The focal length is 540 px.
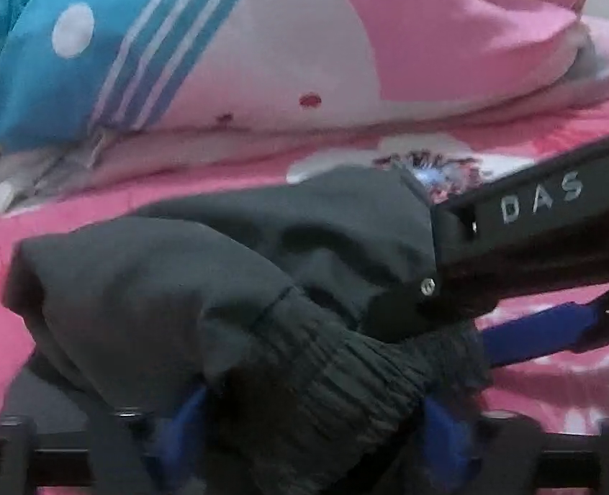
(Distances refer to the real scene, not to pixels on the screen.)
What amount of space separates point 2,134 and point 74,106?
0.397 ft

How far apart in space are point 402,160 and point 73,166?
372mm

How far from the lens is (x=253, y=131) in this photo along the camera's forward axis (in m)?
0.554

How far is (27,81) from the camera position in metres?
0.514

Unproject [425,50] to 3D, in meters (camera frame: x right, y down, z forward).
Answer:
(0.113, -0.185, 0.474)

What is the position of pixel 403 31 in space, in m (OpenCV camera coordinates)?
(0.089, -0.198, 0.460)

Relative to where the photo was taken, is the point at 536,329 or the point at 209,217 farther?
the point at 209,217

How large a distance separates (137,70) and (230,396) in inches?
16.71

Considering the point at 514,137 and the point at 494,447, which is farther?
the point at 514,137

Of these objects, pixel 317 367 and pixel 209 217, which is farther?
pixel 209 217

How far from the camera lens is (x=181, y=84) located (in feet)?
1.611

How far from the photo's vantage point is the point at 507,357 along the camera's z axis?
0.679 feet

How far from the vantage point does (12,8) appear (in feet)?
1.707

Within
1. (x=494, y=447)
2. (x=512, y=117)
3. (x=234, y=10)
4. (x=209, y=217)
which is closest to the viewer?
(x=494, y=447)

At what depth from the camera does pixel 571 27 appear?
0.565 m

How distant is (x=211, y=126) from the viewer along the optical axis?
0.557m

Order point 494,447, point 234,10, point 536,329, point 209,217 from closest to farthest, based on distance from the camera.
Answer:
1. point 494,447
2. point 536,329
3. point 209,217
4. point 234,10

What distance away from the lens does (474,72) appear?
0.499m

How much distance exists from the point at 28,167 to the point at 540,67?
60.7cm

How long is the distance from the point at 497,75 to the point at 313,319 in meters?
0.464

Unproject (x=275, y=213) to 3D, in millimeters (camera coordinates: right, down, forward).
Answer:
(-12, -14, 218)

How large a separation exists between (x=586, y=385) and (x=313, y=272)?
0.436ft

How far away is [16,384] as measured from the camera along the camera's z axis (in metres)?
0.233
